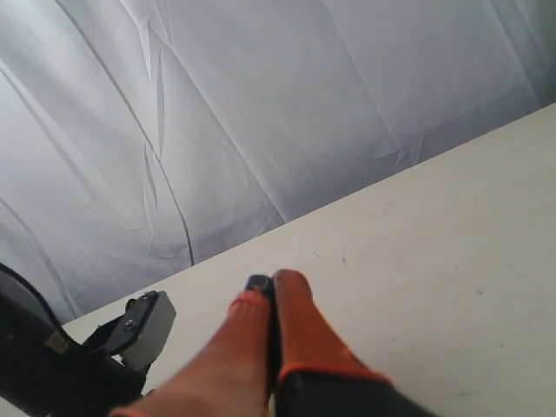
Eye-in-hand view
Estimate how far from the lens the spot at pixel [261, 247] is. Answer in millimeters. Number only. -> 706
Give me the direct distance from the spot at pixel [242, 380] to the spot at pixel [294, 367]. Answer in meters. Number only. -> 0.010
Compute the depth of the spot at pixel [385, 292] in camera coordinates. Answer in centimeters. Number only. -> 45.8
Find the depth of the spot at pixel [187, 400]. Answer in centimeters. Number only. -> 6.2
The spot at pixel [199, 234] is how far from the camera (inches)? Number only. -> 33.6
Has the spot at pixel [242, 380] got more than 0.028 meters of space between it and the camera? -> Yes
